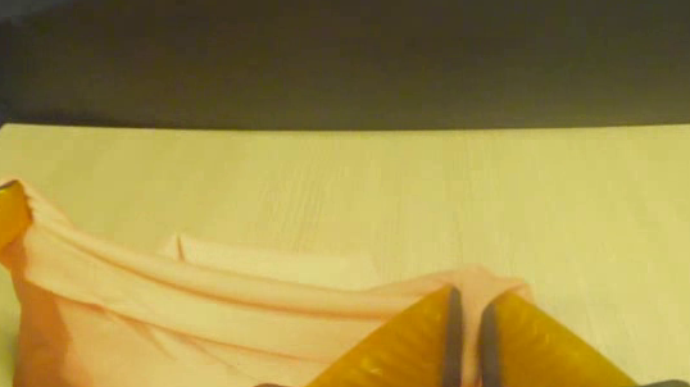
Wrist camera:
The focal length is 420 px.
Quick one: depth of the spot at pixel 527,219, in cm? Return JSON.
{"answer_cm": 27.8}

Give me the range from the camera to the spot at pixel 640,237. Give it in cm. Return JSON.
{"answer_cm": 24.1}

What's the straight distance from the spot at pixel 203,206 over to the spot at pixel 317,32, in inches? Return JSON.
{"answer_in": 7.3}

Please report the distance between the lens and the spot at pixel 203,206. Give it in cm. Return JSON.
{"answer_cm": 33.3}

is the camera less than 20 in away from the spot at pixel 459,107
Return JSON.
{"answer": true}

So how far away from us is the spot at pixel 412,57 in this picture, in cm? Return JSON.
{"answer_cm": 30.0}

